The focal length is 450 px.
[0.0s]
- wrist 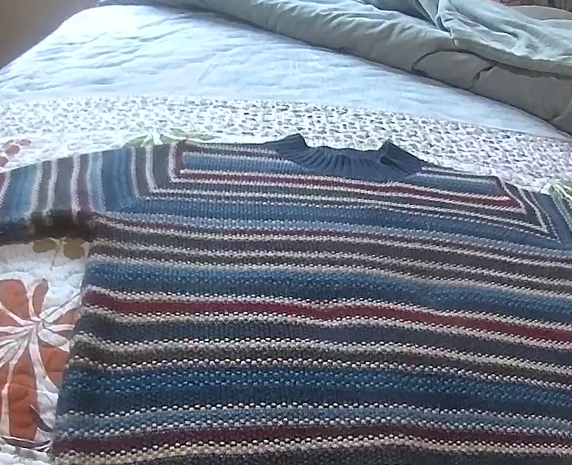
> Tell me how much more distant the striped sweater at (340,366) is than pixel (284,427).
4.2 centimeters
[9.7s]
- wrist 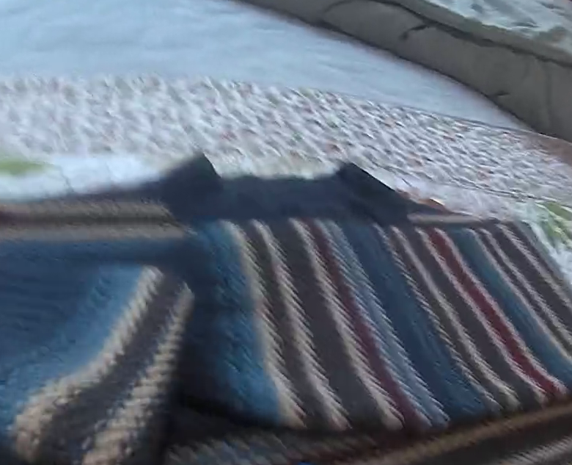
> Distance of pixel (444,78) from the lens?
73.4 centimeters
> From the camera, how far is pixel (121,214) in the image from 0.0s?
40.0 centimeters
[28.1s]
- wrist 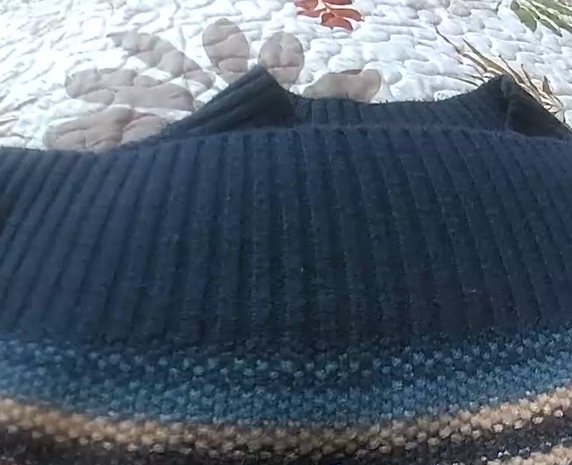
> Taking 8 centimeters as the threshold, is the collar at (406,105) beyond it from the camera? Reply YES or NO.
YES
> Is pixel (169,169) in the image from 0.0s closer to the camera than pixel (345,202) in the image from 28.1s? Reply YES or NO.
NO
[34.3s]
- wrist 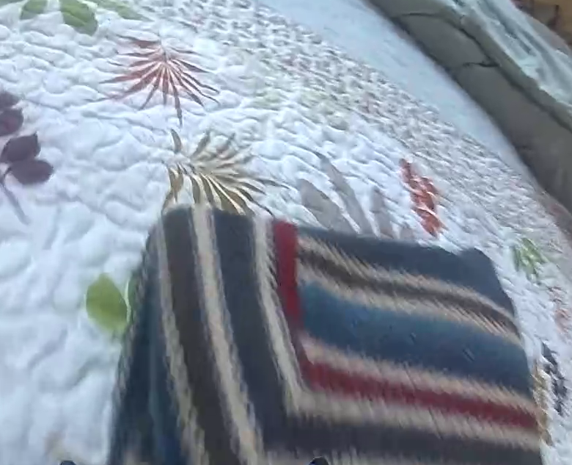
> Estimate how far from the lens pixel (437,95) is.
68.6 centimeters
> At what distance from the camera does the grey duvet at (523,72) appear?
73.8 centimeters
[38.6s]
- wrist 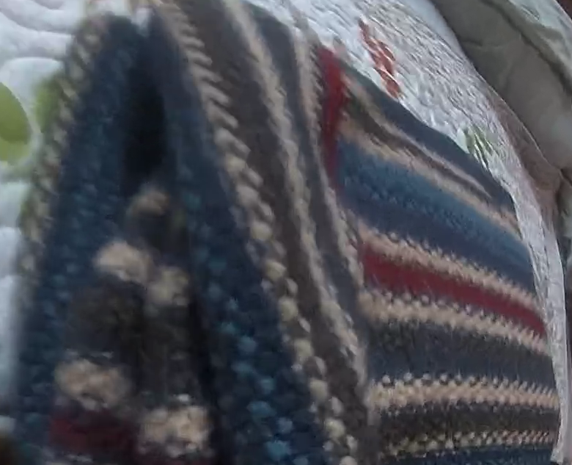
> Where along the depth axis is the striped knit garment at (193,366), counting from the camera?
7.6 centimeters
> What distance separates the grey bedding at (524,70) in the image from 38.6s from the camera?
72.9 centimeters
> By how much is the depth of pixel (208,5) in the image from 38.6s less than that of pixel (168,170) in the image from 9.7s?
17.2 centimeters
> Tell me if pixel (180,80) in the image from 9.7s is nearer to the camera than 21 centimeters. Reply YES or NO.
NO
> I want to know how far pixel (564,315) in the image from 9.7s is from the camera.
32.3 centimeters
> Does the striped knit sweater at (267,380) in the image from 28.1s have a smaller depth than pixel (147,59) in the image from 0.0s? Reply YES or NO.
YES
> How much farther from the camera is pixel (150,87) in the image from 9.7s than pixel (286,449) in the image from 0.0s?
15.9 centimeters
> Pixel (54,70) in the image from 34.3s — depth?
25.3 centimeters
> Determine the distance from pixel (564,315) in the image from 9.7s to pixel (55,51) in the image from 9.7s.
56.6 centimeters
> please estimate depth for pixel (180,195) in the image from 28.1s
13.9 centimeters
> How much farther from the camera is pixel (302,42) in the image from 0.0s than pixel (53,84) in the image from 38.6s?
97.7 centimeters
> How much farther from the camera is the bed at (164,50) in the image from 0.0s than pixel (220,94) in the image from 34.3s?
64.9 centimeters
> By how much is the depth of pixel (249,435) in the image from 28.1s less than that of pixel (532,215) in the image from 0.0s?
40.7 centimeters
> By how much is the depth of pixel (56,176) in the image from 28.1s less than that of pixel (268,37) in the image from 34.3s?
30.9 centimeters
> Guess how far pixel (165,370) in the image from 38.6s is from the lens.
7.4 centimeters
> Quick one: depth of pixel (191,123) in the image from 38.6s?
9.2 centimeters
